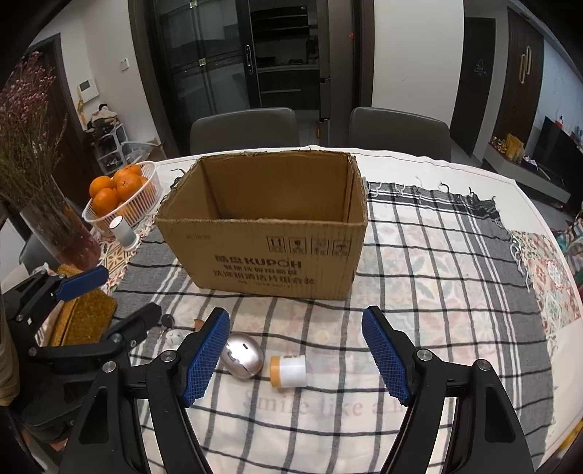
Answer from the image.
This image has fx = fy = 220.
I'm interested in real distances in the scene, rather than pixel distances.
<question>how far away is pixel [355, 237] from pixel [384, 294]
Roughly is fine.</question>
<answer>About 0.16 m</answer>
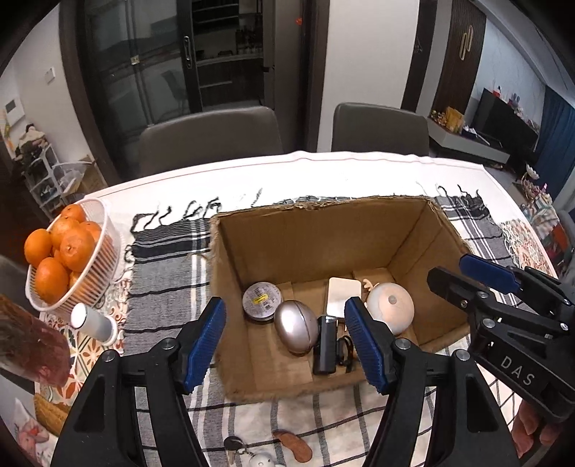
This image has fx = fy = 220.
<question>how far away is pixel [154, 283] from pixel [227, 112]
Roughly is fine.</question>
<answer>About 0.41 m</answer>
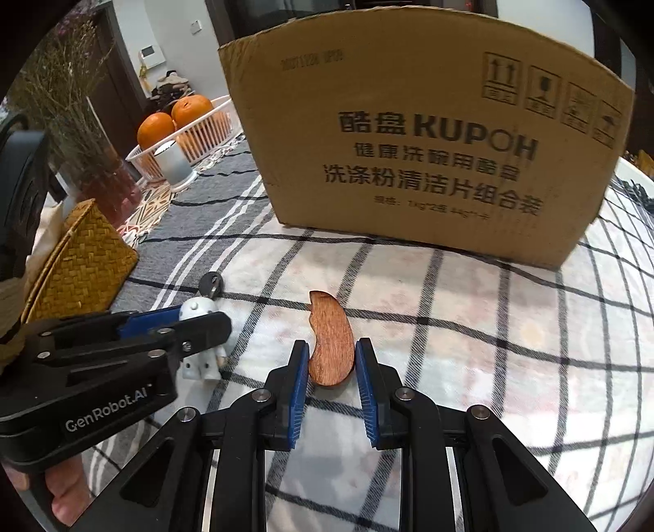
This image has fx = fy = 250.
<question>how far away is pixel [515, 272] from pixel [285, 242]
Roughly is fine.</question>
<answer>About 0.18 m</answer>
